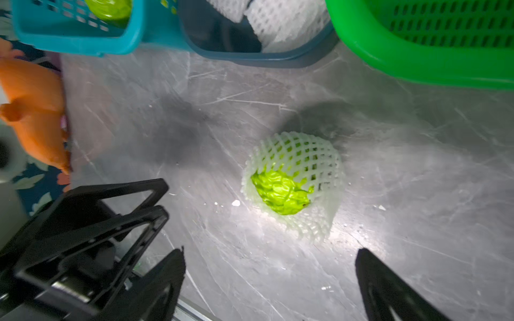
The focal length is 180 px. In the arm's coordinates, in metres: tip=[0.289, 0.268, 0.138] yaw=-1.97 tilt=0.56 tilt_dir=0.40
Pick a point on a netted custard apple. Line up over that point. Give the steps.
Netted custard apple: at (280, 194)
Spot straight below the gripper: (298, 213)
Gap right in the picture ≈ -0.014 m
Gap up in the picture ≈ 0.015 m
Picture right, in the arm's axes = (cos(yaw), sin(yaw)) = (cos(-1.97), sin(-1.97)) = (-0.389, -0.921)
Picture up, in the arm's axes = (-sin(yaw), cos(yaw)) = (0.921, -0.389)
Move = gap right · picture right + gap up · picture up = -0.014 · (-0.389, -0.921) + 0.015 · (0.921, -0.389) = (0.019, 0.007) m
Target = tip + move = (0.289, 0.268) + (0.019, 0.007) = (0.308, 0.275) m
Length of the move = √(0.019² + 0.007²) = 0.02025 m
Lined up already (within 0.02 m)? 0.02025 ≥ 0.02, so no
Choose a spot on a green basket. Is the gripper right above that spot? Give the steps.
Green basket: at (417, 63)
Spot straight below the gripper: (298, 213)
Gap right in the picture ≈ 0.066 m
Gap up in the picture ≈ 0.094 m
Picture right, in the arm's axes = (cos(yaw), sin(yaw)) = (cos(-1.97), sin(-1.97)) = (-0.389, -0.921)
Picture up, in the arm's axes = (-sin(yaw), cos(yaw)) = (0.921, -0.389)
Move = gap right · picture right + gap up · picture up = 0.066 · (-0.389, -0.921) + 0.094 · (0.921, -0.389) = (0.061, -0.097) m
Target = tip + move = (0.289, 0.268) + (0.061, -0.097) = (0.350, 0.171) m
Length of the move = √(0.061² + (-0.097)²) = 0.115 m
Lined up (within 0.02 m)? 0.115 ≥ 0.02, so no
